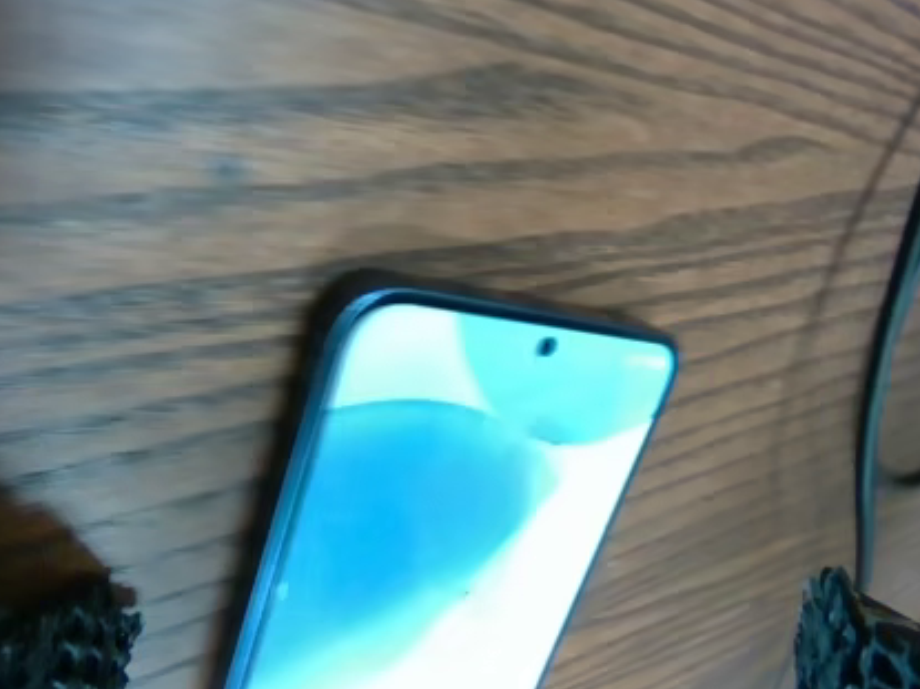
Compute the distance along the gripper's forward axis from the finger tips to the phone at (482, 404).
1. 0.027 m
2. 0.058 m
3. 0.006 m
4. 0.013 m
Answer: 1. 0.027 m
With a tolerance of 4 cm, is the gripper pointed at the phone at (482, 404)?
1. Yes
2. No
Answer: 1. Yes
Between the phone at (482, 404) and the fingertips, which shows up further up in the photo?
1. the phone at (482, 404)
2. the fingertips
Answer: 1. the phone at (482, 404)
